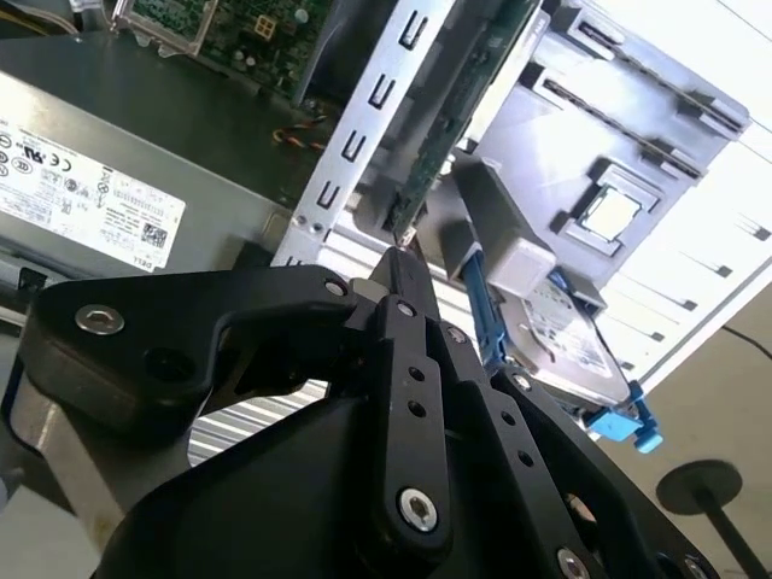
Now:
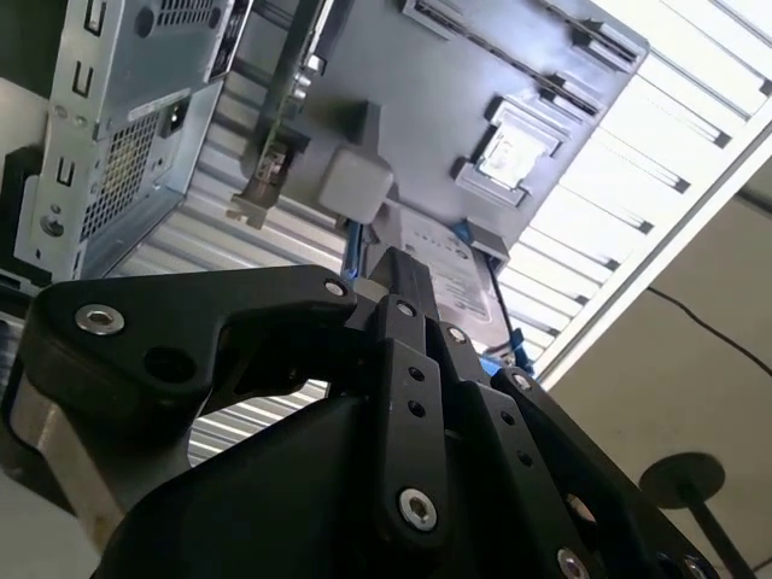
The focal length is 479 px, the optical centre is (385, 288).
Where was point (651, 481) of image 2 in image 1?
[669, 488]
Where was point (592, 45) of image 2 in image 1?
[702, 117]
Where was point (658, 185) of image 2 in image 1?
[740, 233]
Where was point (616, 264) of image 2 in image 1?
[694, 305]
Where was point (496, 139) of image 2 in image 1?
[599, 197]
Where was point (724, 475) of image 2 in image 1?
[741, 482]
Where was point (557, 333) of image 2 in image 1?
[631, 367]
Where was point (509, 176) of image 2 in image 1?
[608, 230]
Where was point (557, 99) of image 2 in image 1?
[664, 164]
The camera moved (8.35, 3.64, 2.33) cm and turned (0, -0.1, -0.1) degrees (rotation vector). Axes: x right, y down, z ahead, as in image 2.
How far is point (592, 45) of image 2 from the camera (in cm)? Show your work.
Match in image 1: (702, 117)
Lens distortion: small
With the camera's turn undone = (702, 117) rotated by (0, 0.1, 0.1) degrees = (704, 117)
Parallax in x = 704 - 592 = 112 px
Pixels from centre = 704 - 385 = 319 px
Depth = (focal length * move right - pixels from centre * move ahead) / parallax = (479 * 8.35 - 319 * 2.33) / 112 = (3999.65 - 743.27) / 112 = 3256.38 / 112 = 29.1 cm
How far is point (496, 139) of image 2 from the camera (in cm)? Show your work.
Match in image 1: (599, 197)
Lens distortion: small
With the camera's turn undone = (599, 197) rotated by (0, 0.1, 0.1) degrees = (600, 197)
Parallax in x = 600 - 496 = 104 px
Pixels from centre = 600 - 385 = 215 px
Depth = (focal length * move right - pixels from centre * move ahead) / parallax = (479 * 8.35 - 215 * 2.33) / 104 = (3999.65 - 500.95) / 104 = 3498.7 / 104 = 33.6 cm
